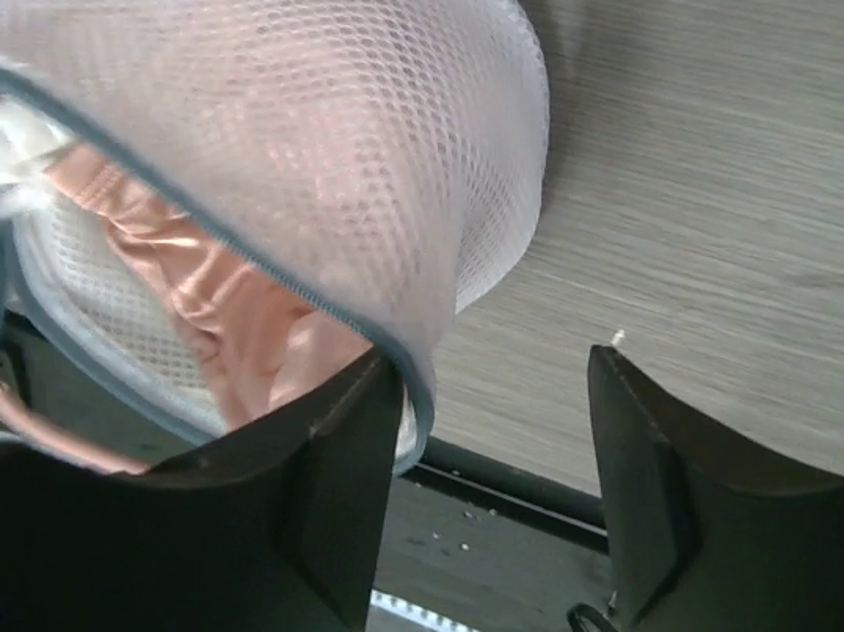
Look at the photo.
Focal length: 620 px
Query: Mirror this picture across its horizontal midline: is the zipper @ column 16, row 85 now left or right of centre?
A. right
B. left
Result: B
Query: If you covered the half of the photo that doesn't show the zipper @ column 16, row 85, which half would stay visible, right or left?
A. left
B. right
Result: A
